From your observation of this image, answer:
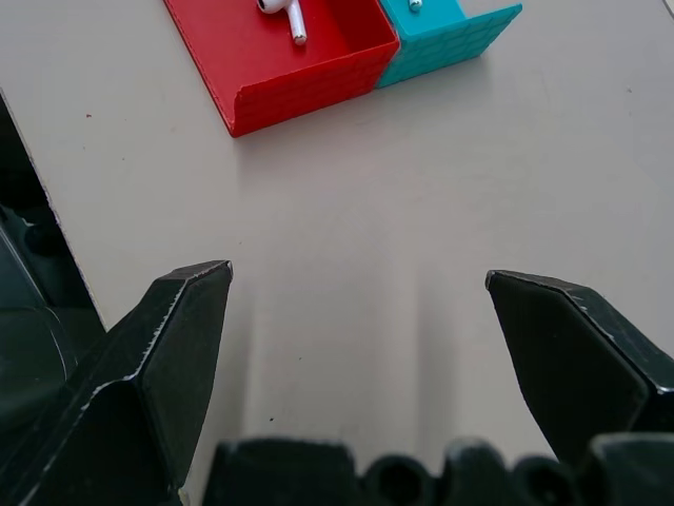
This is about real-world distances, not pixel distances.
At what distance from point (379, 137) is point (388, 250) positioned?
0.173 ft

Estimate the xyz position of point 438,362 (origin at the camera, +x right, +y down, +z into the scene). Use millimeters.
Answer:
(43, 45, 170)

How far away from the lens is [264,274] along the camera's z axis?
161 mm

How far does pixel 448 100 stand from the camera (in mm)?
205

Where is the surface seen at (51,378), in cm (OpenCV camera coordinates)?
(-20.7, 9.4, 30.2)

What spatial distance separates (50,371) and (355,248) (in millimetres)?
269

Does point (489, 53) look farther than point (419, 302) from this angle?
Yes

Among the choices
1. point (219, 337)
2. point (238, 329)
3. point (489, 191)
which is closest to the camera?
point (219, 337)

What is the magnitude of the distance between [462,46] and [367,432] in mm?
179

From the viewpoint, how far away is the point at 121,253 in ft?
0.492

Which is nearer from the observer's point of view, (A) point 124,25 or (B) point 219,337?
(B) point 219,337

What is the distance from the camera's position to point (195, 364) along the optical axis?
0.074m

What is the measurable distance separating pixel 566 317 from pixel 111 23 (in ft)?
0.647

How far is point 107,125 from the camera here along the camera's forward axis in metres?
0.161

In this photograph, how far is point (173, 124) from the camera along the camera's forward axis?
0.167 meters

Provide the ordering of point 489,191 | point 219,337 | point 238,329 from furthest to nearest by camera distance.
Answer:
point 489,191, point 238,329, point 219,337

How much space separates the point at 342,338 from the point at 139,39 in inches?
5.91

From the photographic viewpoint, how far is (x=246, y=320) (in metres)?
0.154

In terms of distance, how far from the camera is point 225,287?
9.7 centimetres

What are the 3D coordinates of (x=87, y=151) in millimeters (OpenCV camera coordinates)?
(-93, -38, 156)

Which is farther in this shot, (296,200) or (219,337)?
(296,200)

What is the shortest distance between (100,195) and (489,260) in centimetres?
16.4

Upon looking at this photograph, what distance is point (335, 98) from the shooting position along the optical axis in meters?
0.184
